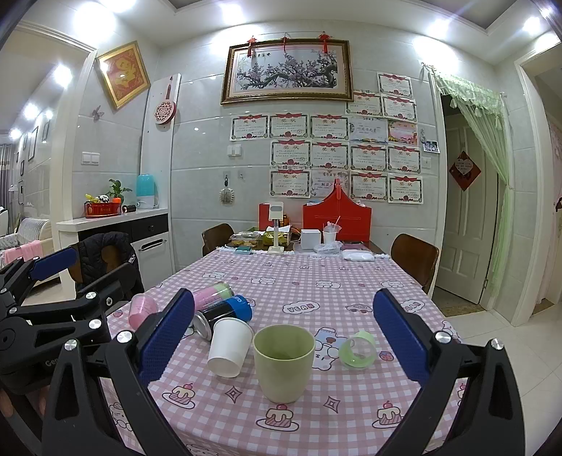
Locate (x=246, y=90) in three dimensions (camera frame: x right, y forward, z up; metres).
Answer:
(-0.261, 1.450, 1.042)

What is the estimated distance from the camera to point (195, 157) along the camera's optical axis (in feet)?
5.245

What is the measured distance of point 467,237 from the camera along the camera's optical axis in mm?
1769

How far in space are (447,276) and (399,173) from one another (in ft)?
5.088

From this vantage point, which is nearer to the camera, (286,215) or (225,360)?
(225,360)

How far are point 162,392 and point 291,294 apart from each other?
0.443 m

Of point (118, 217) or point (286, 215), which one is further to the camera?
point (286, 215)

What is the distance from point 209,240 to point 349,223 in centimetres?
80.1

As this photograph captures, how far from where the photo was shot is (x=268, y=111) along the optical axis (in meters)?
1.466

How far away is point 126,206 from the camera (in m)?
1.357

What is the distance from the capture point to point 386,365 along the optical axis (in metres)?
0.309

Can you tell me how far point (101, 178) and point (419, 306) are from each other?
1.936 metres

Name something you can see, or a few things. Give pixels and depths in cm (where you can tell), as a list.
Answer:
- white paper cup (228, 347): 30.5 cm
- pink checked tablecloth (320, 295): 61.3 cm
- pale green cup (283, 364): 21.5 cm
- small clear green cup (357, 349)

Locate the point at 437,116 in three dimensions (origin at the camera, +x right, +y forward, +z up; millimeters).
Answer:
(1206, 1261, 860)

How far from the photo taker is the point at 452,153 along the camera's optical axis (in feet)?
6.038

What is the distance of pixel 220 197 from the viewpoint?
5.291ft

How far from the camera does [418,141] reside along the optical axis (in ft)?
4.350

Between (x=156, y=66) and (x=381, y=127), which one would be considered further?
(x=156, y=66)
